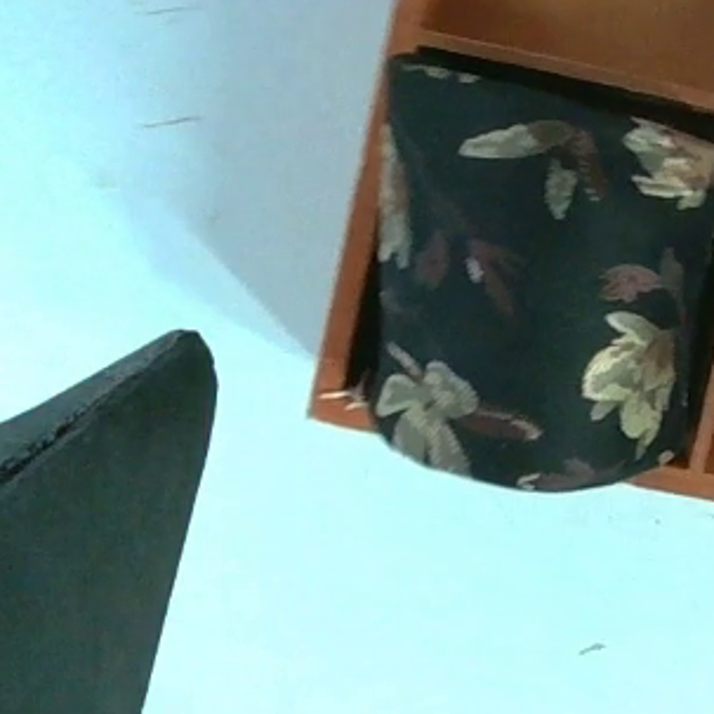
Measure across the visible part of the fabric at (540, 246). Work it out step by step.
Actual size: about 7.2 cm
Edge pixels: (488, 482), (573, 98)
Size in the image = sqrt((573 - 488)^2 + (482 - 98)^2) = 393 px
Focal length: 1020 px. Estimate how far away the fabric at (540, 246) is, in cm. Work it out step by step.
Distance = focal length * actual size / size in the image = 1020 * 7.2 / 393 = 18.7 cm
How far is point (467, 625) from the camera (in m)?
0.281
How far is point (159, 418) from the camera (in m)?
0.127
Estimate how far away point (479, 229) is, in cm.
18.3
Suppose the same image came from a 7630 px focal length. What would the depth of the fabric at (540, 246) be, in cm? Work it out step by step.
Distance = focal length * actual size / size in the image = 7630 * 7.2 / 393 = 139.8 cm
